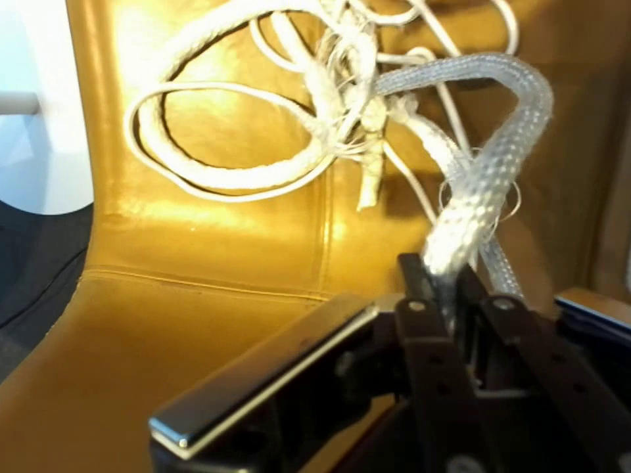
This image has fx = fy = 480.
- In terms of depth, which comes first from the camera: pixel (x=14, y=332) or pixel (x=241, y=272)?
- Pixel (x=241, y=272).
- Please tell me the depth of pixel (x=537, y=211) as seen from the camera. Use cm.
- 34.9 cm.
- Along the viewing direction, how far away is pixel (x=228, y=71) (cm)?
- 39.3 cm.
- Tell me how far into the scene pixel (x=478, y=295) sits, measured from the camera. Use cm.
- 13.4 cm.
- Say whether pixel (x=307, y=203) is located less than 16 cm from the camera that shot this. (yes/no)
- No.
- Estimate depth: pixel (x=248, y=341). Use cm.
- 37.9 cm.
